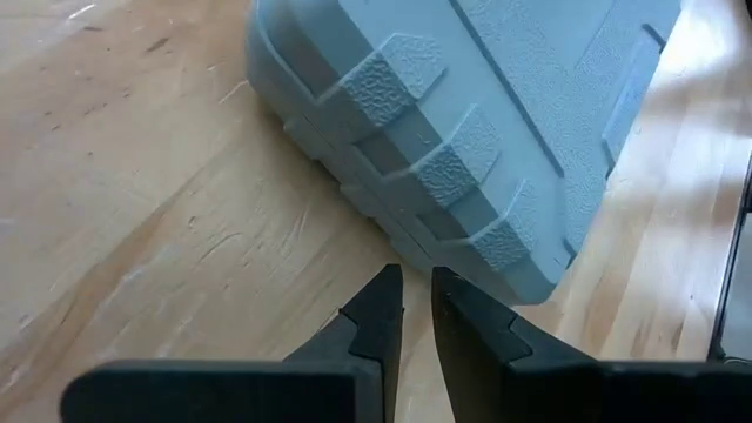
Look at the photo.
If the end effector wanted to touch the grey-blue moulded plastic tool case at (458, 101), how should it shift along each of its own axes? Round it.
right by 1cm, up by 5cm, forward by 0cm
